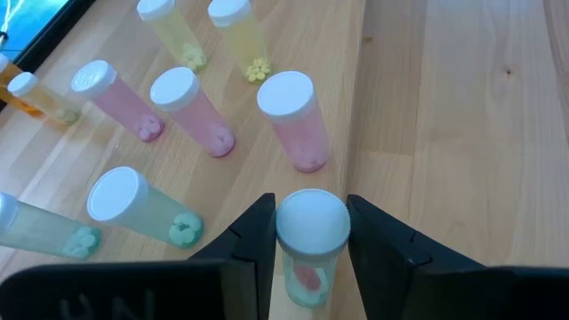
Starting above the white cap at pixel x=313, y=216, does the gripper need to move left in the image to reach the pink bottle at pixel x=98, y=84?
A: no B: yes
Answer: B
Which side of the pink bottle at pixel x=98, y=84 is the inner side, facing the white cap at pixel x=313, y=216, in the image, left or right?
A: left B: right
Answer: B
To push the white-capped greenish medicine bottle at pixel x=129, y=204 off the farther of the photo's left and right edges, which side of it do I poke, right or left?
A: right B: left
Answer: B
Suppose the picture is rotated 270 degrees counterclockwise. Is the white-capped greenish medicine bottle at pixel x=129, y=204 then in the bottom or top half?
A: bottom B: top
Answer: B
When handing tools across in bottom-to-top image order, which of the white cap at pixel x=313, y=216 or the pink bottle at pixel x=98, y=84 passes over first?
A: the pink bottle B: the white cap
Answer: B
